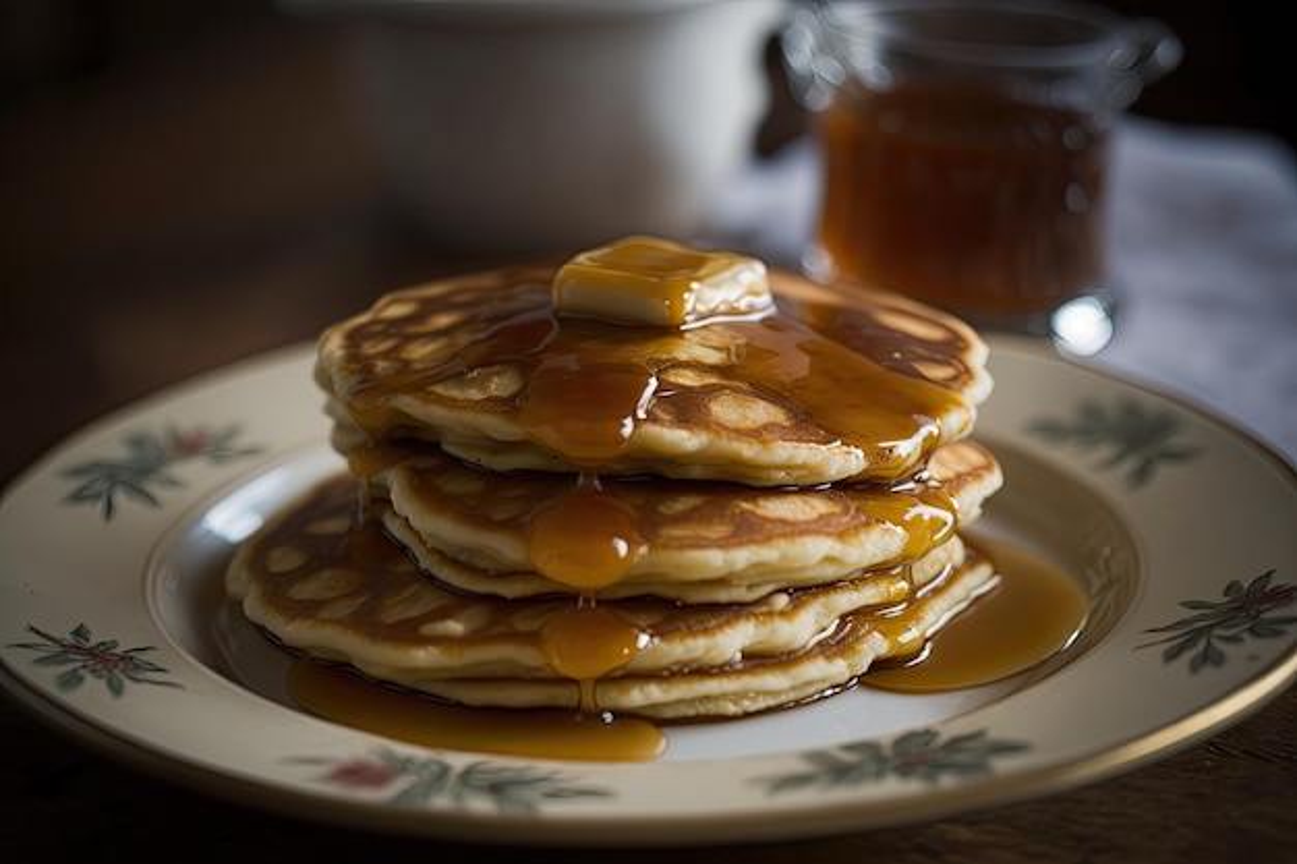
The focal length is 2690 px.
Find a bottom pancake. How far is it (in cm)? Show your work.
Pixel: (570, 635)
Edges: (235, 597), (918, 647)
Span in the image = sqrt((918 - 235)**2 + (647 - 597)**2) = 685 px
True span ~ 11.8 cm
Depth = focal length * true span / span in the image = 2690 * 11.8 / 685 = 46.3 cm
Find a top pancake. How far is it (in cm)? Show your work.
Pixel: (657, 384)
Edges: (315, 371), (987, 390)
Span in the image = sqrt((987 - 315)**2 + (390 - 371)**2) = 672 px
True span ~ 11.9 cm
Depth = focal length * true span / span in the image = 2690 * 11.9 / 672 = 47.6 cm
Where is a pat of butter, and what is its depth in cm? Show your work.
Pixel: (659, 284)
Edges: (554, 282), (769, 284)
Span in the image = sqrt((769 - 554)**2 + (284 - 282)**2) = 215 px
True span ~ 4.0 cm
Depth = focal length * true span / span in the image = 2690 * 4.0 / 215 = 50.0 cm
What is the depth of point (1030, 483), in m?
0.56
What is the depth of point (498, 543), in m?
0.46
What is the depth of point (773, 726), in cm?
46.0
